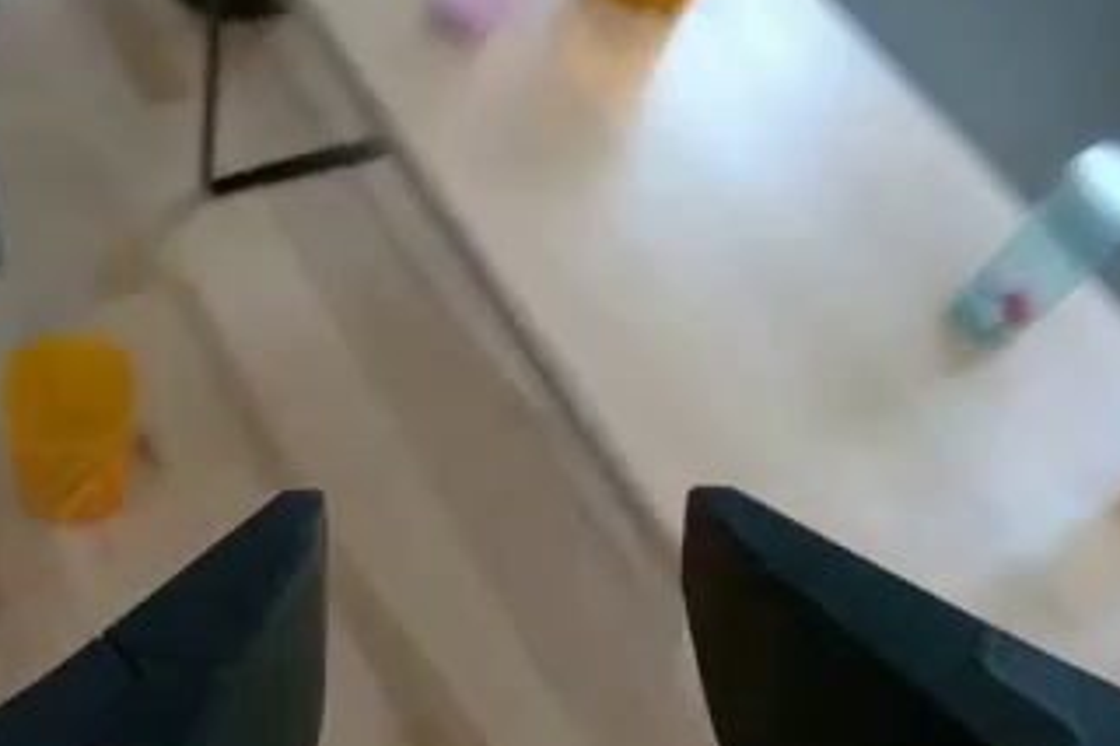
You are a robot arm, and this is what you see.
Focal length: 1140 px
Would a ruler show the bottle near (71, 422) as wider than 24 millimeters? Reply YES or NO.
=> YES.
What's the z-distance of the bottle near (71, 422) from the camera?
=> Roughly 14.3 inches from the viewpoint.
